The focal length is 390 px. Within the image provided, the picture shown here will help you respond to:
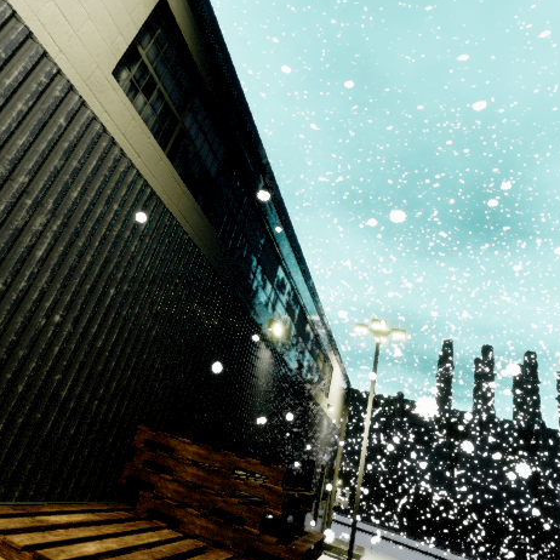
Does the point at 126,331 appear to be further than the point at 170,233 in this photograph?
No

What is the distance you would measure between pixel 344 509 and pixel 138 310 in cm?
5190

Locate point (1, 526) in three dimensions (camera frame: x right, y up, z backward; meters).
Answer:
(-1.98, -1.75, -2.73)

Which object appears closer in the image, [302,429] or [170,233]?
[170,233]

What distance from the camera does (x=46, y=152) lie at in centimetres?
329

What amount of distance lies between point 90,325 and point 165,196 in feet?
6.24

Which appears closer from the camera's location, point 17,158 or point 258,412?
point 17,158

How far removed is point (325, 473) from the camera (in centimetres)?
1894

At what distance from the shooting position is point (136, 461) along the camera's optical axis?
15.6 ft

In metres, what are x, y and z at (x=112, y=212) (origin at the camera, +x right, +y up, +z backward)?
(-1.83, 0.74, -4.11)

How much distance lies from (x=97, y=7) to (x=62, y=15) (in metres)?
0.48

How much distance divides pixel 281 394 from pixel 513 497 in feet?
176

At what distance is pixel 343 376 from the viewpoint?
21.3 metres

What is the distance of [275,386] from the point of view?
1023 cm

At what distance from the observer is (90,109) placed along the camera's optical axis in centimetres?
368

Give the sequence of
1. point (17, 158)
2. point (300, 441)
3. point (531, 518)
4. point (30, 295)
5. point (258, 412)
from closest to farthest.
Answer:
point (17, 158)
point (30, 295)
point (258, 412)
point (300, 441)
point (531, 518)

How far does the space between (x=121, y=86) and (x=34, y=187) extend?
174 cm

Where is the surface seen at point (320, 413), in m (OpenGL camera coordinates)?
(1.63, -5.50, -16.32)

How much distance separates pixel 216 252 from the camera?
253 inches

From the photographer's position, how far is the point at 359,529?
3279cm

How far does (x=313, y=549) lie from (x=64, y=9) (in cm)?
620

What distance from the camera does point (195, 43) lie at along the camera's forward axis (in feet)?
17.1

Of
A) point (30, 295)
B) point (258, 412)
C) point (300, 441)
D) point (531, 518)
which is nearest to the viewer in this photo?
point (30, 295)
